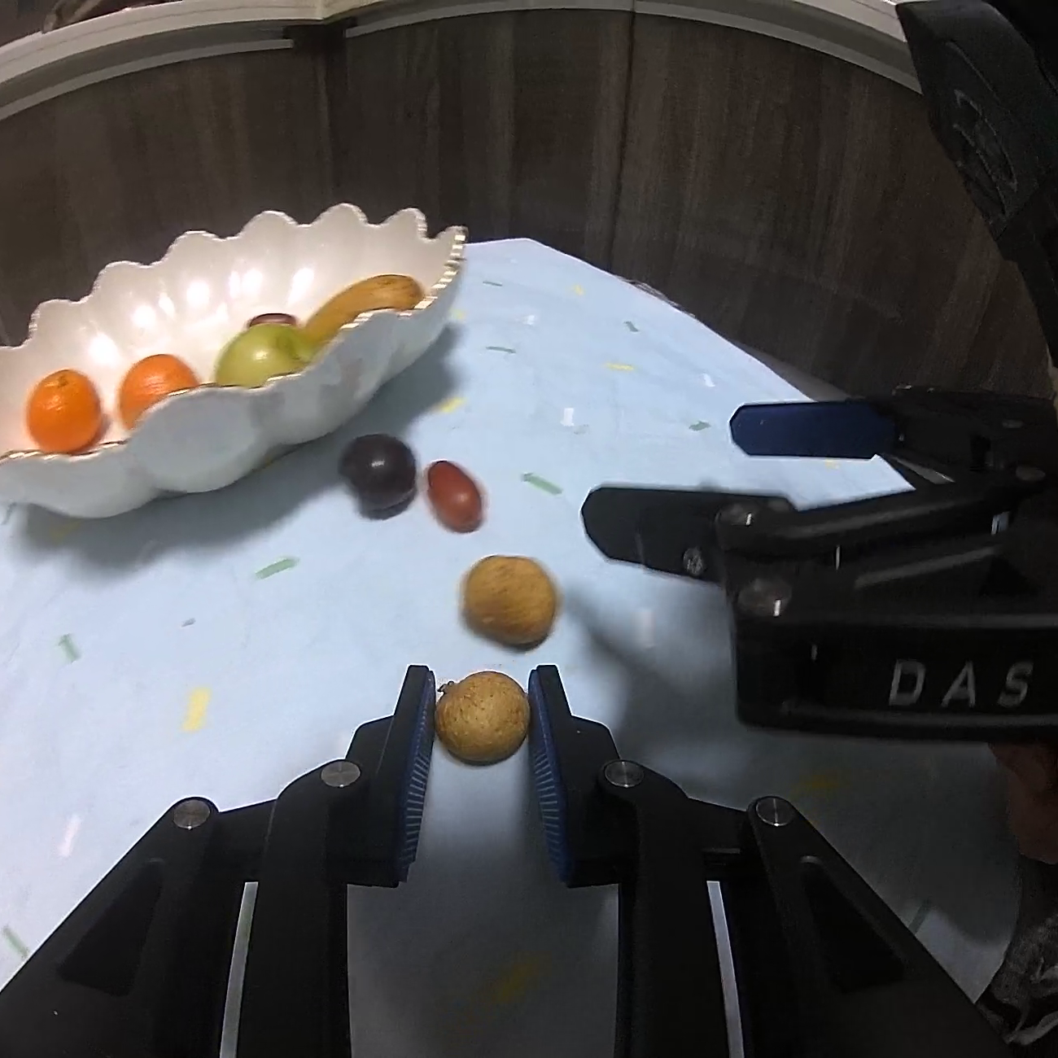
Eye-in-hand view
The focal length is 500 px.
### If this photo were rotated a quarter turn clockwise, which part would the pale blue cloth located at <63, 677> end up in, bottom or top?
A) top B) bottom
A

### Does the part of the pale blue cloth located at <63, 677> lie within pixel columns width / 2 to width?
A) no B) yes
A

